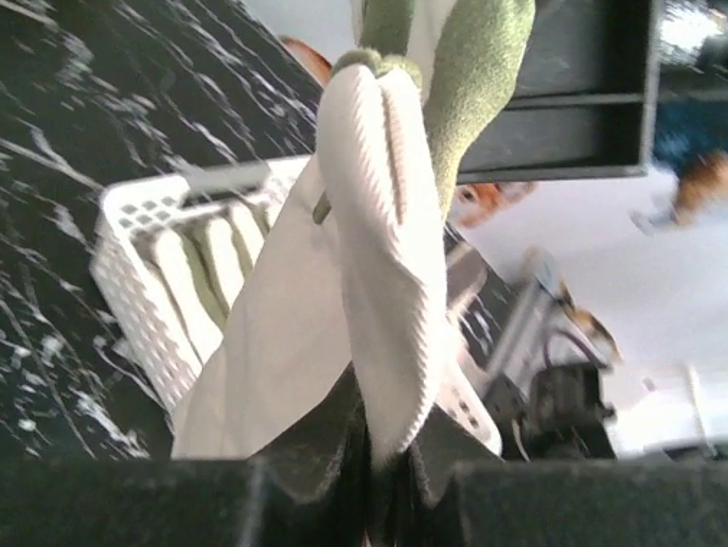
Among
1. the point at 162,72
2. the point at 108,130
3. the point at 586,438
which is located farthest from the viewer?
the point at 162,72

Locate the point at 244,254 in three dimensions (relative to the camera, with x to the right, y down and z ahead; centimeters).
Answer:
(-9.2, -1.4, 44.1)

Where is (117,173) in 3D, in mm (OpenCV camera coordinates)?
(-205, -83, 481)

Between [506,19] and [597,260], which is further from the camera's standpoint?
[597,260]

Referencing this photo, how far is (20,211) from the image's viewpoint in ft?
1.369

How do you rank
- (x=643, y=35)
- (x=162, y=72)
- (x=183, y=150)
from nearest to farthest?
(x=643, y=35) → (x=183, y=150) → (x=162, y=72)

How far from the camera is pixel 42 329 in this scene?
0.384 metres

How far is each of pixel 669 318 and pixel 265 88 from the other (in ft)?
1.885

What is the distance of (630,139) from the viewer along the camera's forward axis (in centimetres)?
17.6

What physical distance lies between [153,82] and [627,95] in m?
0.494

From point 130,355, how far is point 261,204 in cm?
15.6

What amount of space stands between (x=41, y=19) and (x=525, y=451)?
57.1 centimetres

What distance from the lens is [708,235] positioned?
64.5 centimetres

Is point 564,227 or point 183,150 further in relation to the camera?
point 564,227

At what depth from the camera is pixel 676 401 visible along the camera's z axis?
41.6cm

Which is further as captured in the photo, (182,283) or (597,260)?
(597,260)

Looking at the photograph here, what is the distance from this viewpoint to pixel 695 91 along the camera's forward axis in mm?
235

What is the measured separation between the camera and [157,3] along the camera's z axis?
0.620m

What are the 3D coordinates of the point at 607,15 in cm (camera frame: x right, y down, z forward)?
(7.5, -7.9, 17.3)

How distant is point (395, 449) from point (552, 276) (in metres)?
0.724

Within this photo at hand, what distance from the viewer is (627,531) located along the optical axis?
0.030 metres

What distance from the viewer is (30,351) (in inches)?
14.68

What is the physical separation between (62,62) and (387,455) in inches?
21.18
